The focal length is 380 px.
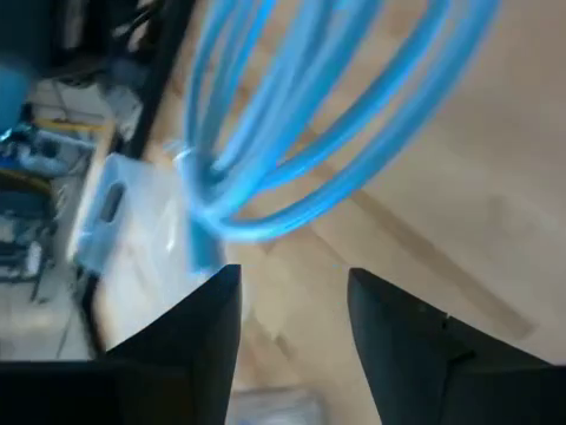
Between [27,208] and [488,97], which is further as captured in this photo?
[27,208]

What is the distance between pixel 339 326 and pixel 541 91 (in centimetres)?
16.6

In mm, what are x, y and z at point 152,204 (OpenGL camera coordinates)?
(-158, 9, -455)

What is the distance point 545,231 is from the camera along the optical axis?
0.174 metres

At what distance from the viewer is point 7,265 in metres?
3.557

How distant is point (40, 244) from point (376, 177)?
424.6 cm

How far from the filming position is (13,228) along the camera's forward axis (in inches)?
142.55

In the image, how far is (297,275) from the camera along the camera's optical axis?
0.905ft

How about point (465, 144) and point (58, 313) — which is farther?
point (58, 313)

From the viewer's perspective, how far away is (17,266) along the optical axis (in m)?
3.622

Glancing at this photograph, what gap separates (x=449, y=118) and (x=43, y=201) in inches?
164.39

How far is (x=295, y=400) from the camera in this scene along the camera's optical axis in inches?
10.47

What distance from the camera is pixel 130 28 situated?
459 millimetres

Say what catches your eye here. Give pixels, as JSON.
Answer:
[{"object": "coil", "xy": [295, 104]}]

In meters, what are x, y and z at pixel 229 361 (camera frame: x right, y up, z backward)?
(-0.013, -0.035, -0.088)

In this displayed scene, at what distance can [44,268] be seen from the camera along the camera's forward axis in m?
3.689

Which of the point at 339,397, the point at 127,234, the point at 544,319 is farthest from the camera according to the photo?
the point at 127,234

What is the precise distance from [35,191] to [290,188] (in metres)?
4.082
